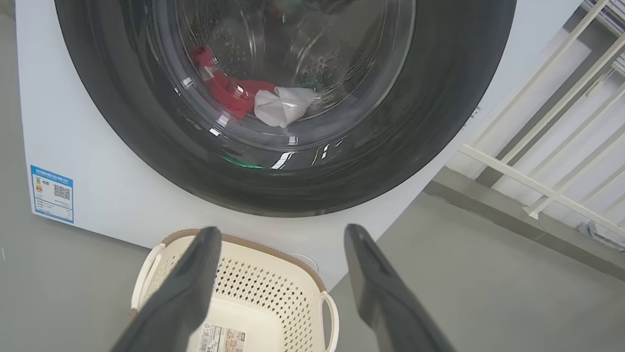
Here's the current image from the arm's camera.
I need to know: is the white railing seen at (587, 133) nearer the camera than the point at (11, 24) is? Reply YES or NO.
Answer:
NO
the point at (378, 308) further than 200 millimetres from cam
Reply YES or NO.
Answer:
NO
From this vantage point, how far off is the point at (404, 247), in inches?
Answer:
About 42.5 inches from the camera.
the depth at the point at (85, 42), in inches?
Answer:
It's 13.8 inches away.
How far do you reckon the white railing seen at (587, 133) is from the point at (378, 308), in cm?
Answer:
My estimate is 201.5 centimetres.
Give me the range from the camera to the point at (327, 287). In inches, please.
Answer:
26.3 inches from the camera.
